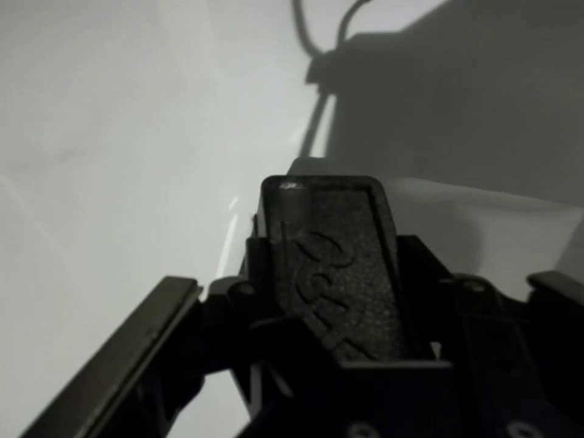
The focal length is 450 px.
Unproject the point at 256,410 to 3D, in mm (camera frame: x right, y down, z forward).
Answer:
(-9, 45, 105)

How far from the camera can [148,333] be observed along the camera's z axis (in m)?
0.099

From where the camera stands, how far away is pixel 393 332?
0.141 m

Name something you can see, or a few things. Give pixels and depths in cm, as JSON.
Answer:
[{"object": "black eraser", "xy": [348, 311], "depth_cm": 14.4}]

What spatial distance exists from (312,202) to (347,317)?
4.7 centimetres

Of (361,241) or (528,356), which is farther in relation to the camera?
(361,241)

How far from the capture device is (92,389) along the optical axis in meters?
0.083

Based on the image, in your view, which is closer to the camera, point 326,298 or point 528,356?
point 528,356

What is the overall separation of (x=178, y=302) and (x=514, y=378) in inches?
2.95

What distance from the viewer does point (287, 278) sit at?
0.487 ft

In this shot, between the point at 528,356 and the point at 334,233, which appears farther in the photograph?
the point at 334,233

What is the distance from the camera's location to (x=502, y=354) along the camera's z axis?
3.74 inches

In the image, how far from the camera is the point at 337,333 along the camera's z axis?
13.9 cm

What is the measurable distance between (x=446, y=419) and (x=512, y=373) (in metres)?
0.016

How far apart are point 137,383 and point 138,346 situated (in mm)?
11

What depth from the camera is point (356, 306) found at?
0.145 metres

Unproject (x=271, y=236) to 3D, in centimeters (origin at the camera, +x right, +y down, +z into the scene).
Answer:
(-0.7, 0.6, 15.8)

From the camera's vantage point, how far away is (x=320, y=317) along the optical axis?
0.466ft
